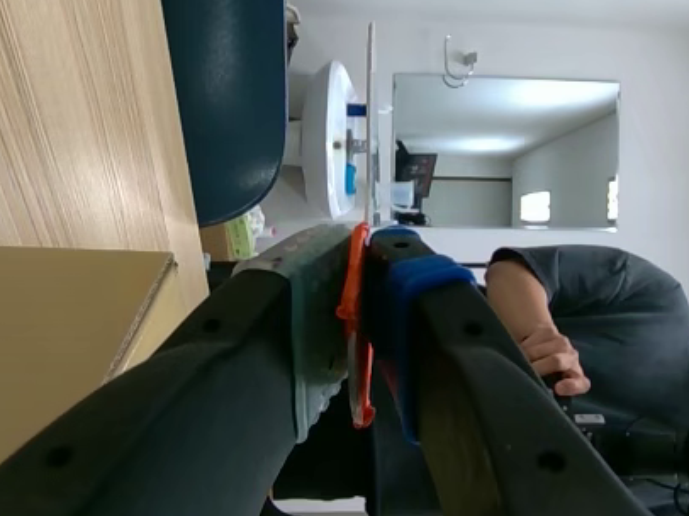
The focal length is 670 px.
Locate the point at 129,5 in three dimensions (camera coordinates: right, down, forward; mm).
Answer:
(-136, -161, 435)

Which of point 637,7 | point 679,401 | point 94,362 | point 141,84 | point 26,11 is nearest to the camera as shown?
point 94,362

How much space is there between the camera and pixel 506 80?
256.8 cm

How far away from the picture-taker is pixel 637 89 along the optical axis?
250.3 cm

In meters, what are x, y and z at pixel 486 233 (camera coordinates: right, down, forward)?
(0.575, -0.100, 2.652)

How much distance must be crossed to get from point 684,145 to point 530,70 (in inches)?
27.06

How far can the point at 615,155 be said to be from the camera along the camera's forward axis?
253.8 centimetres

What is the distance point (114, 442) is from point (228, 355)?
19 mm

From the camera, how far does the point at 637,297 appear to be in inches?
42.81

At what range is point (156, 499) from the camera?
7.0 cm

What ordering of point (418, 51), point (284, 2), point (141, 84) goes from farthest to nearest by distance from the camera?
1. point (418, 51)
2. point (284, 2)
3. point (141, 84)

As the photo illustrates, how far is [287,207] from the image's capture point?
2572 mm

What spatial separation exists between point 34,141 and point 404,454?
0.80m

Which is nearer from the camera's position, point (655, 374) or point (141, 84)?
point (141, 84)

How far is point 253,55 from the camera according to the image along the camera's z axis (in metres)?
0.58

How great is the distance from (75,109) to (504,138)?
276.2cm

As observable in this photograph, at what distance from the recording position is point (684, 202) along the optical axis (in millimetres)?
2501

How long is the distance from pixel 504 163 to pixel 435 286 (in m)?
2.98

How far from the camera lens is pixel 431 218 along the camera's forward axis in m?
2.99

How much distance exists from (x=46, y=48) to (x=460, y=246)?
2396 mm

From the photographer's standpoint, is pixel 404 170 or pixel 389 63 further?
pixel 404 170

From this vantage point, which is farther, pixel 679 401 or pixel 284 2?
pixel 679 401

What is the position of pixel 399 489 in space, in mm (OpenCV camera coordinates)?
(84, 346, 1002)
